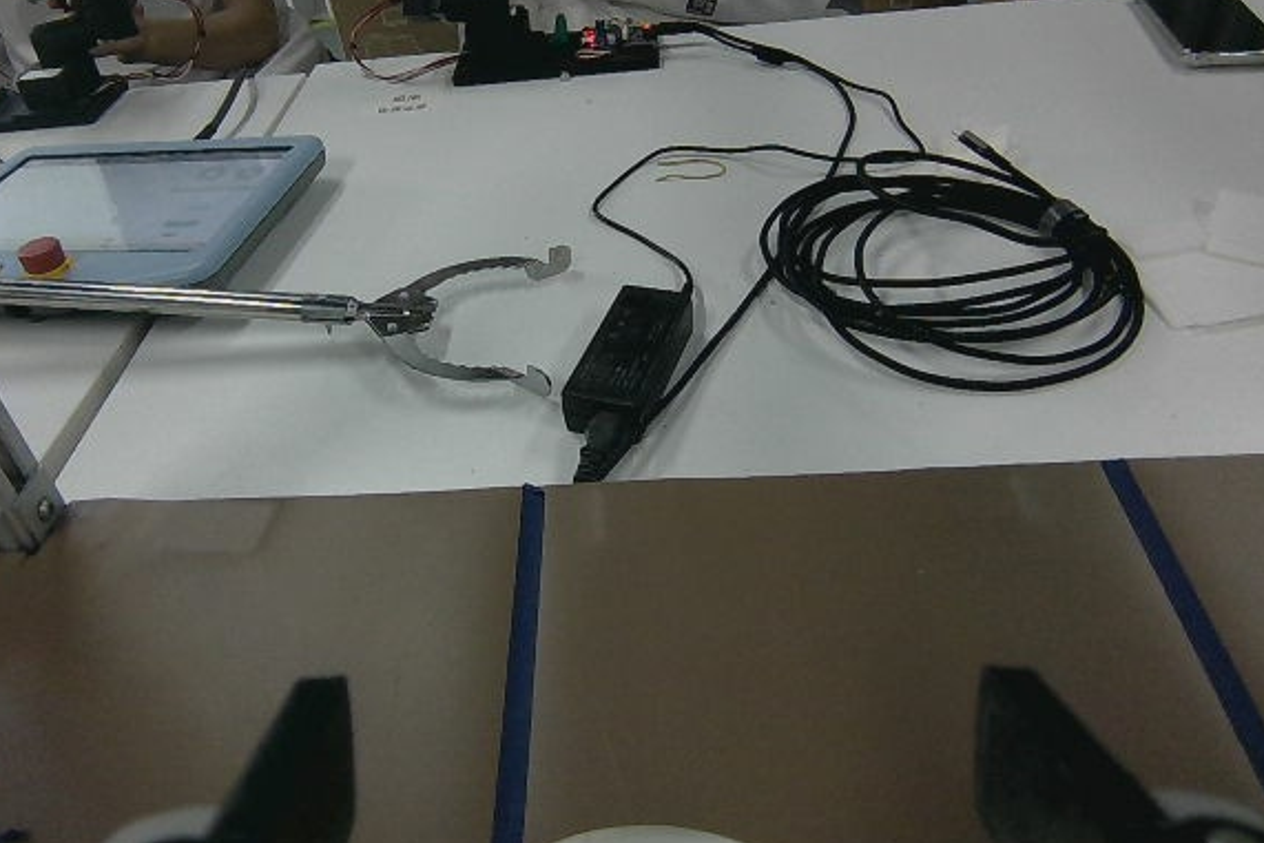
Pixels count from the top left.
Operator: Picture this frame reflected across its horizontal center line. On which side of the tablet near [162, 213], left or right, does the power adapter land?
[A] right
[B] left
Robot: [A]
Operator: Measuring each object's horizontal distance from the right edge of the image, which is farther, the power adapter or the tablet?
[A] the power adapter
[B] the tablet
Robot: [B]
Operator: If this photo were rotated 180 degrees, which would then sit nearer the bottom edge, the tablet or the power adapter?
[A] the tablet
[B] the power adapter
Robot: [A]
